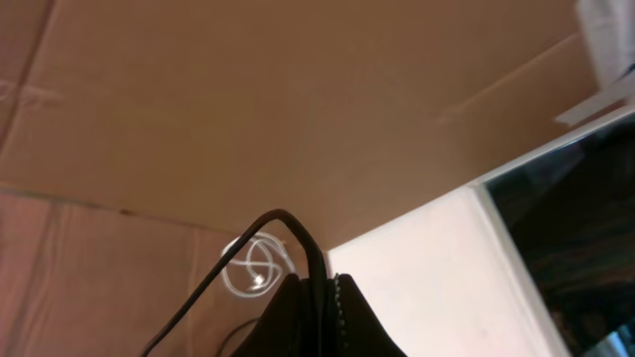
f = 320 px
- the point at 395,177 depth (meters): 0.54
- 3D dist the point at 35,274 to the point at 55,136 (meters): 0.17
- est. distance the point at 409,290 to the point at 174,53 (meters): 0.56
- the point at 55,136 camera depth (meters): 0.34
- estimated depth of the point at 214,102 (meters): 0.34
